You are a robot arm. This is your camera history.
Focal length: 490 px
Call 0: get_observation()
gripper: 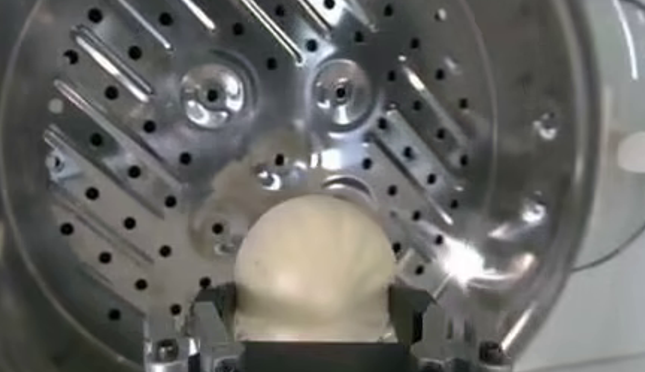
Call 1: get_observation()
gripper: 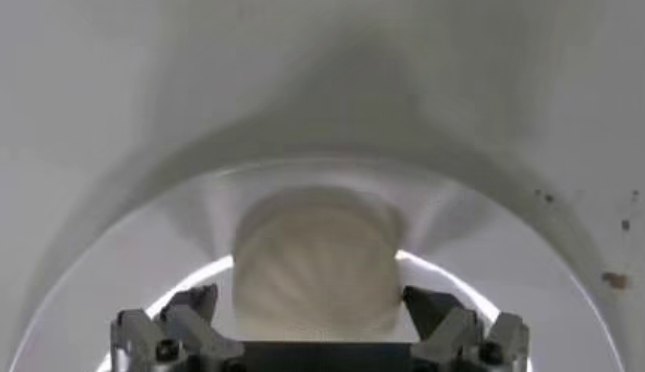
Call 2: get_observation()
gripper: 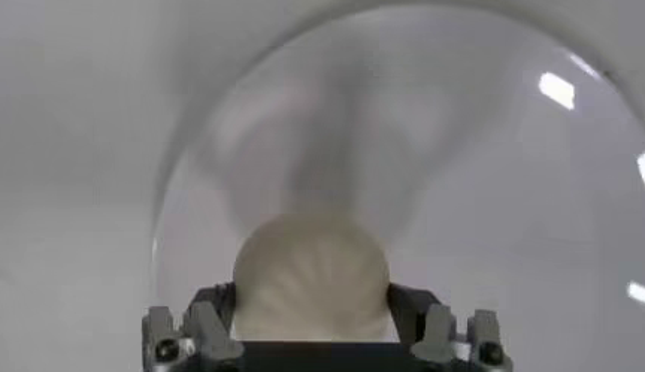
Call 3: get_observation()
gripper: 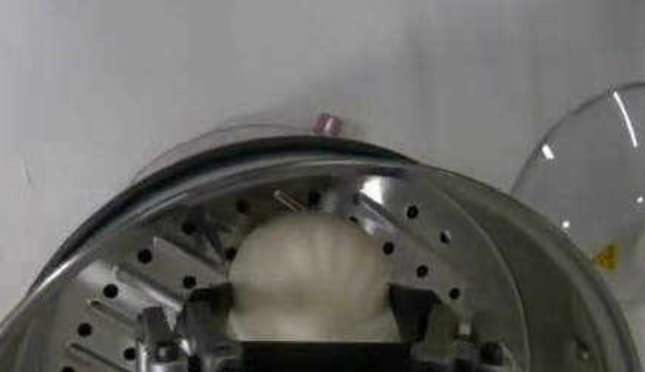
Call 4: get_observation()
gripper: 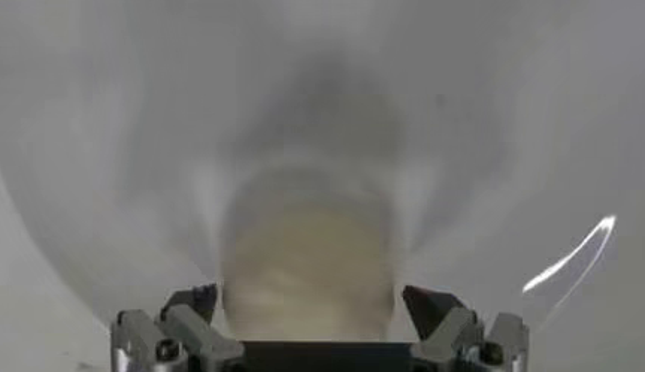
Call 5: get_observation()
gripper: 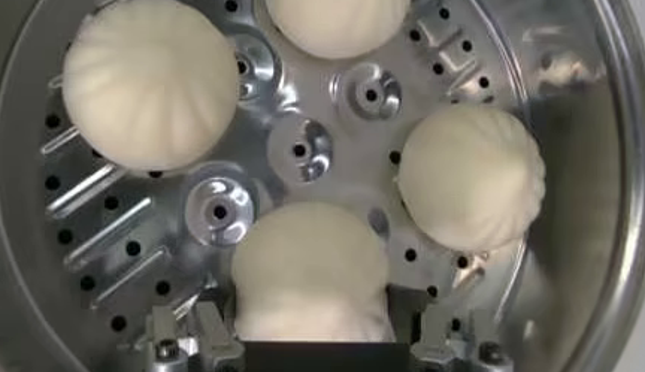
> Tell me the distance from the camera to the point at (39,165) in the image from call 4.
About 20.9 centimetres.
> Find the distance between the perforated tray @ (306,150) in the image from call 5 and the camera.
Around 25.3 centimetres.
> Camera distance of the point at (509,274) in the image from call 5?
27.5 centimetres or so.
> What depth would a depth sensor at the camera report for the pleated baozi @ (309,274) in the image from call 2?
Roughly 22.8 centimetres from the viewpoint.
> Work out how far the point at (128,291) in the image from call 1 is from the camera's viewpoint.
It's about 22.9 centimetres away.
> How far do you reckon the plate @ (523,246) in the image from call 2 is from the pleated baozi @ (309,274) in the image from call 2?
Roughly 16.1 centimetres.
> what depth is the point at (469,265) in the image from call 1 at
Close to 24.9 centimetres.
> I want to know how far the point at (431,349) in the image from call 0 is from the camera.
It's roughly 15.9 centimetres from the lens.
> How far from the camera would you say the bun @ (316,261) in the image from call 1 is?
Estimated at 24.9 centimetres.
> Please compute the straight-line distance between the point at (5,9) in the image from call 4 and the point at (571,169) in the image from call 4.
Around 28.1 centimetres.
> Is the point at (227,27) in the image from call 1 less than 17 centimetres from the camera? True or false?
false
